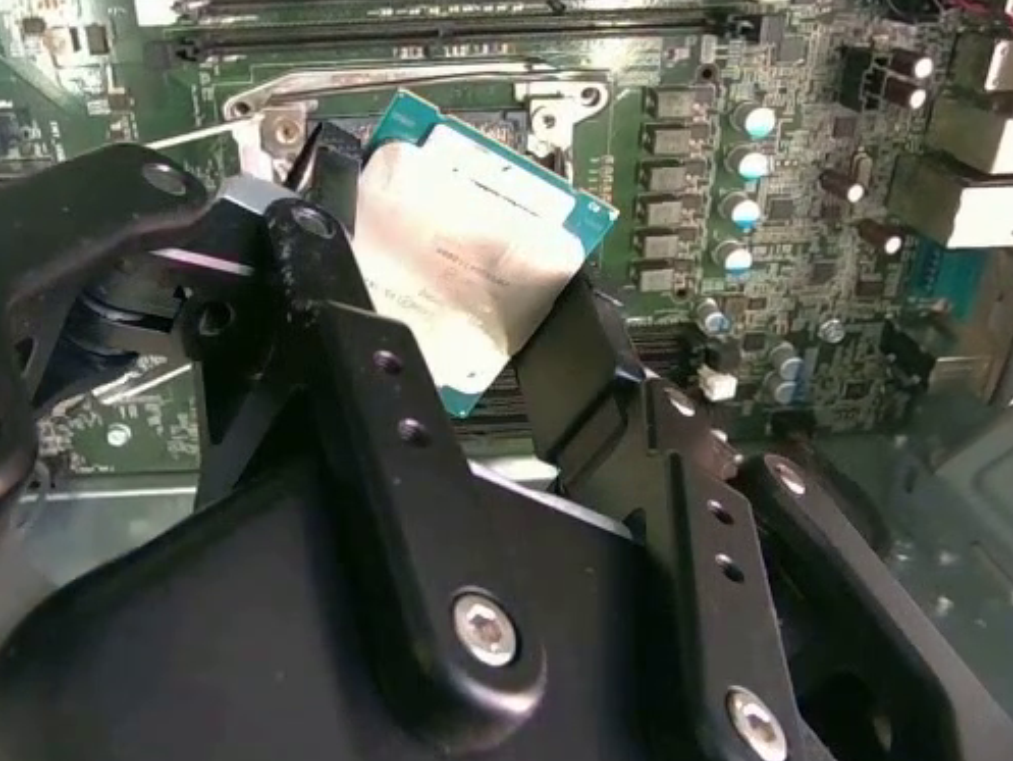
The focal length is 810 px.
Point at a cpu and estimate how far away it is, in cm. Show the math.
Pixel: (471, 251)
Endpoints: (358, 176), (542, 318)
Apparent span = sqrt((542 - 358)^2 + (318 - 176)^2) = 232 px
Actual span ≈ 4.4 cm
Distance from the camera = focal length * actual span / apparent span = 810 * 4.4 / 232 = 15.4 cm
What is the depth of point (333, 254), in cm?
11.2
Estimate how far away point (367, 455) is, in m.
0.075
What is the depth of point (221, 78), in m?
0.215
